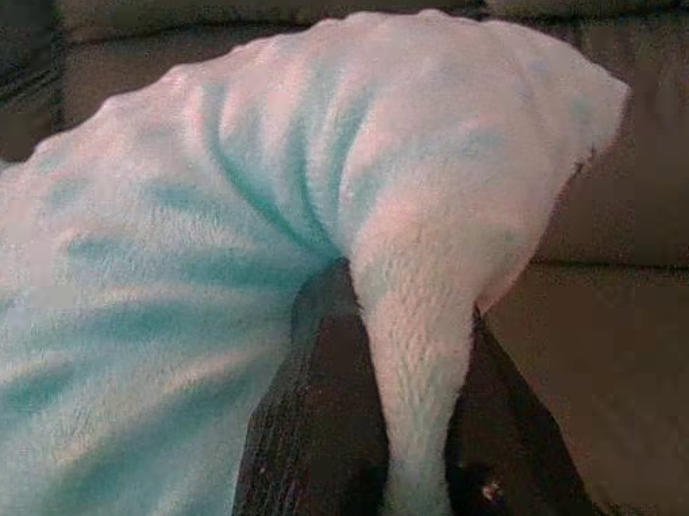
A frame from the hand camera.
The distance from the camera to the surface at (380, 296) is 7.1 cm.
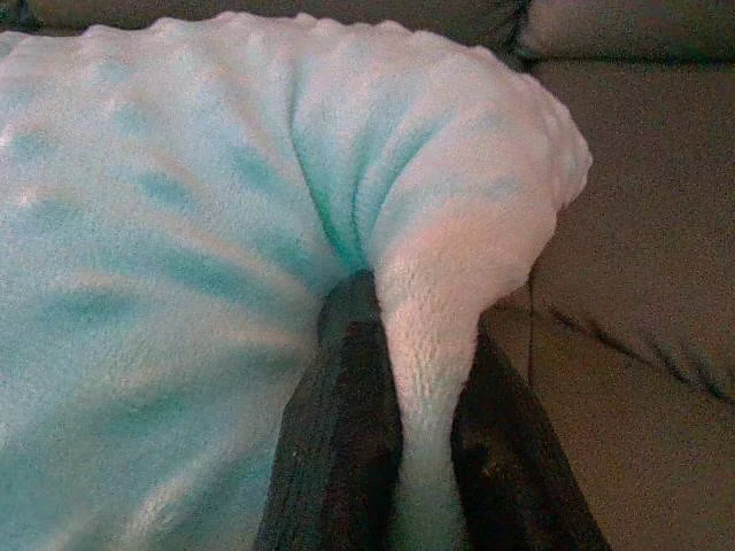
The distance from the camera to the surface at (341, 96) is 11.0 cm.
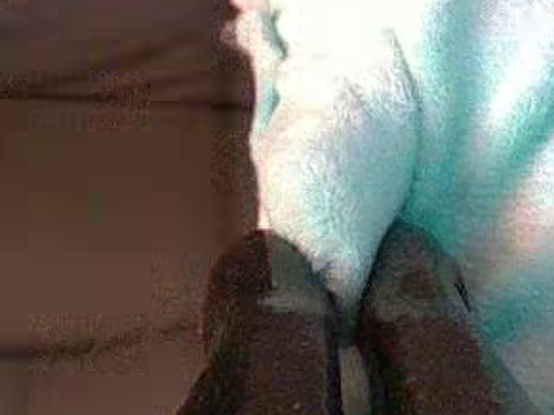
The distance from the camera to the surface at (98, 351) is 52.4 cm.
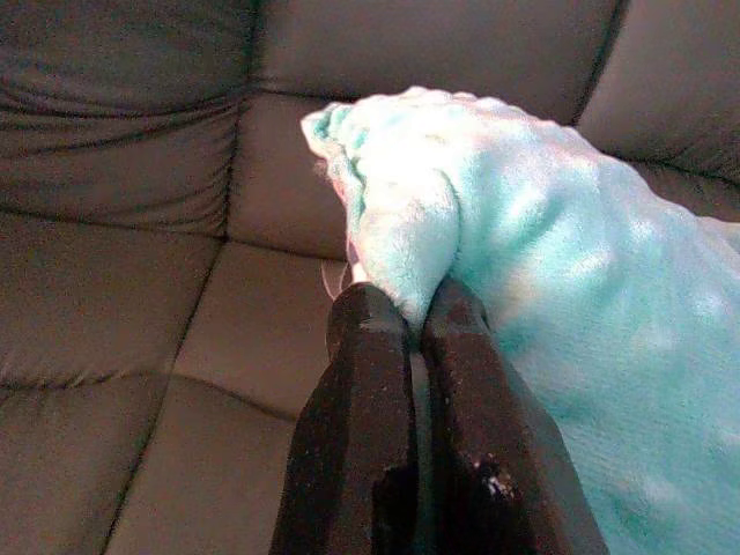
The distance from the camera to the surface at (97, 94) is 61.7 cm.
